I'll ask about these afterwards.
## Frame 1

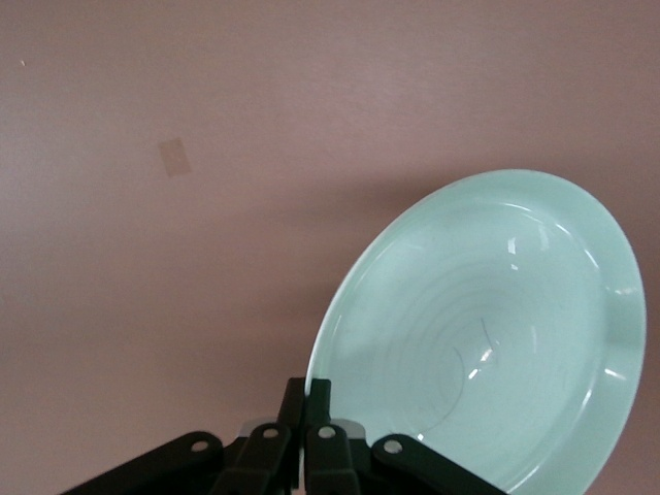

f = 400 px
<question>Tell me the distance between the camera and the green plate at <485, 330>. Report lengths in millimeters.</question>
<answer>181</answer>
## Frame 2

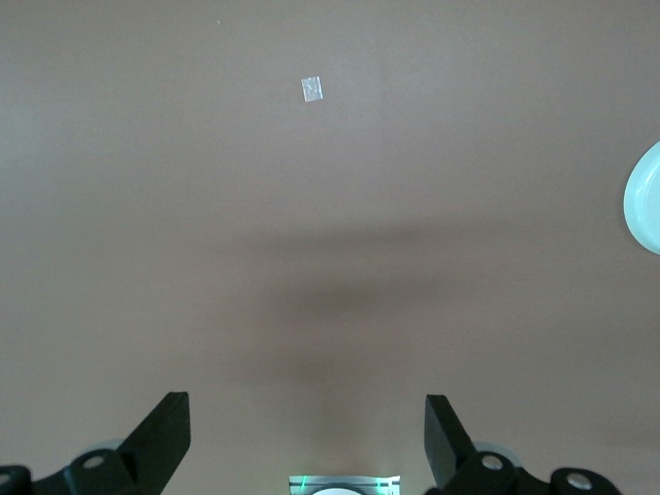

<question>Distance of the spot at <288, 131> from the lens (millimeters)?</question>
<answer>555</answer>
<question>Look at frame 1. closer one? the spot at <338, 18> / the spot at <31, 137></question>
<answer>spot at <338, 18></answer>
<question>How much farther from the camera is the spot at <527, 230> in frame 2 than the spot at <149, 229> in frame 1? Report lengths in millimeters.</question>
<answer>207</answer>
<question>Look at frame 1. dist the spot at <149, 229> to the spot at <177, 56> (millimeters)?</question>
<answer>149</answer>
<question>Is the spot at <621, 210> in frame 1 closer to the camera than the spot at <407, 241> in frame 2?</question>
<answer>yes</answer>
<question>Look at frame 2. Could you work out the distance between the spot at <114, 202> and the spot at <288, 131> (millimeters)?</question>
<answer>285</answer>
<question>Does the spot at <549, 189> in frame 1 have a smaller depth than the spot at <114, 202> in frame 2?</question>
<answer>yes</answer>
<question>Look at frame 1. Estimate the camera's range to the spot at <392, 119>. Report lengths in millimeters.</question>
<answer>299</answer>
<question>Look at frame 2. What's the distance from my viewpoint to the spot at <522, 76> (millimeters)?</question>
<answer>517</answer>
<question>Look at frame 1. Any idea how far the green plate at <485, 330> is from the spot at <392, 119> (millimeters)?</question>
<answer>181</answer>
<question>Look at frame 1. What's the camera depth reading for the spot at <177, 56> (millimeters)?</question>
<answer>313</answer>
